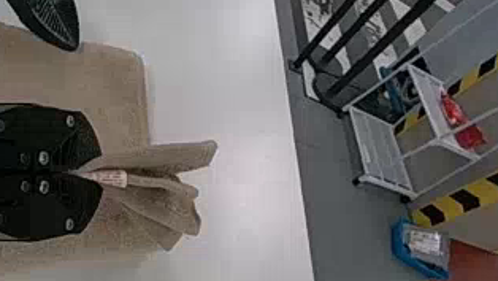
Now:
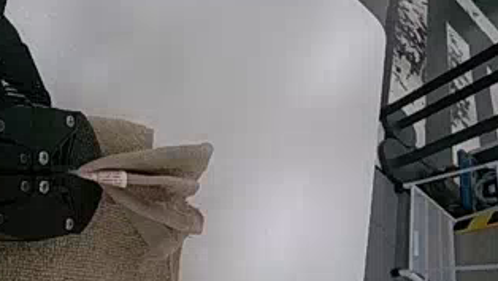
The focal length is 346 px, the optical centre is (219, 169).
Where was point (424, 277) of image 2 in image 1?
[379, 176]
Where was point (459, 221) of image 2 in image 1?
[396, 126]
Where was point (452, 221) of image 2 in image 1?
[391, 127]
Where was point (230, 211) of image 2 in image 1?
[186, 96]
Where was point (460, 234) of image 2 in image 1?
[401, 135]
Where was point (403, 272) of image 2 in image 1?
[362, 178]
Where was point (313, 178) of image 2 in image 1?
[238, 70]
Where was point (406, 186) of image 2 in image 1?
[345, 109]
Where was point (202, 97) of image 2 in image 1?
[143, 31]
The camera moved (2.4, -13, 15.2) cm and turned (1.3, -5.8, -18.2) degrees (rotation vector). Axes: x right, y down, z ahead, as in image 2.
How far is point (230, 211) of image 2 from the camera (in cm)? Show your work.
Same point in image 1: (186, 96)
Lens distortion: small
Without the rotation = (186, 96) rotated by (-1.3, 5.8, 18.2) degrees = (244, 103)
Parallax in y = 103 − 211 = -108 px
Pixels from centre = 103 − 169 = -66 px
Depth = (focal length × move down − pixels from centre × move ahead) ÷ parallax = (346 × (-13) − (-66) × 15.2) ÷ (-108) = (-4498 − (-1003.2)) ÷ (-108) = -3494.8 ÷ (-108) = 32.4 cm
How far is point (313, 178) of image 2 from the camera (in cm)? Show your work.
Same point in image 1: (238, 70)
Lens distortion: small
Without the rotation = (238, 70) rotated by (-1.3, 5.8, 18.2) degrees = (302, 93)
Parallax in y = 93 − 178 = -85 px
Pixels from centre = 93 − 169 = -76 px
Depth = (focal length × move down − pixels from centre × move ahead) ÷ parallax = (346 × (-13) − (-76) × 15.2) ÷ (-85) = (-4498 − (-1155.2)) ÷ (-85) = -3342.8 ÷ (-85) = 39.3 cm
